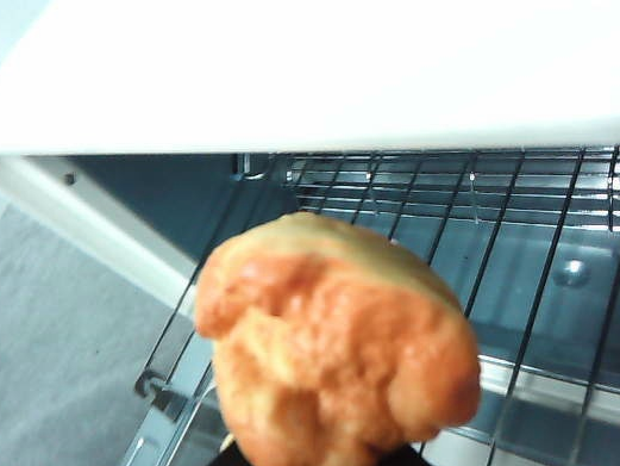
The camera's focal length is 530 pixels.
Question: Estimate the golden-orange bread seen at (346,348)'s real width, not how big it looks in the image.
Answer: Close to 4.6 centimeters.

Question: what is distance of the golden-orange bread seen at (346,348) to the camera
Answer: Looks like 8.0 centimeters.

